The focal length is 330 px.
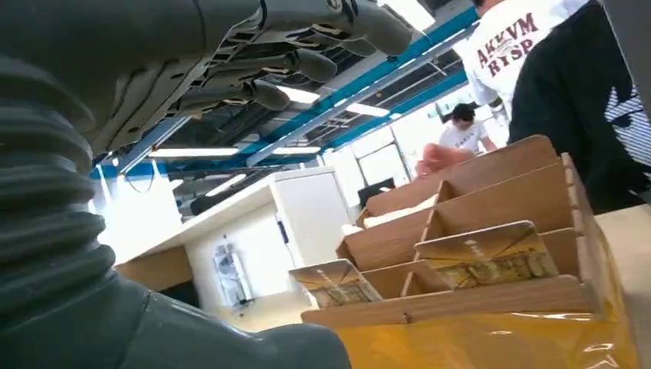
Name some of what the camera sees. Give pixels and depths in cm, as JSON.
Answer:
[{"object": "box", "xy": [500, 196], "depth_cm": 25.3}]

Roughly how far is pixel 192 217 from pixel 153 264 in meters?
0.349

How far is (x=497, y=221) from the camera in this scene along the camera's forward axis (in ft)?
0.842

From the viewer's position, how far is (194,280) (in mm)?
1064

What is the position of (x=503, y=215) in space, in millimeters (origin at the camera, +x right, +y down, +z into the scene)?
(131, 19, 253)

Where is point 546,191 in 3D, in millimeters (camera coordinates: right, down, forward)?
(153, 1, 236)

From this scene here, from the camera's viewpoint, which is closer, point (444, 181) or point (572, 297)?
point (572, 297)

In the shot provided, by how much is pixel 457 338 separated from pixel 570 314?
59mm

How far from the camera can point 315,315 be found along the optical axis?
25.4cm

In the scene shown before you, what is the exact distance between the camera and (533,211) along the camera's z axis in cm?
24.2

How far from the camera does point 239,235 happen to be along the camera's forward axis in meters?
0.894

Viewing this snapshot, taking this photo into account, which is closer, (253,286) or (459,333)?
(459,333)

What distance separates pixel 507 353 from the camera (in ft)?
0.556

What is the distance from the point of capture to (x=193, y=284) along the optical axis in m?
1.062

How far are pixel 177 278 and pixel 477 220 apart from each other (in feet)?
3.305

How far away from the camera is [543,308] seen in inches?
6.23

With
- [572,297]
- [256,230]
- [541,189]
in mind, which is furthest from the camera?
[256,230]

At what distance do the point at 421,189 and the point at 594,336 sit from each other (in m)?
0.203
